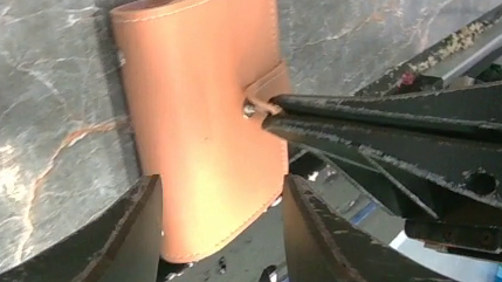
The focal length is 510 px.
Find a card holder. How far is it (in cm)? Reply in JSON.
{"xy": [193, 34], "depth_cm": 17.6}
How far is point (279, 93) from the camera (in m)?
0.221
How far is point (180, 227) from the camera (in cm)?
20.3
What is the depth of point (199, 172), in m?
0.195
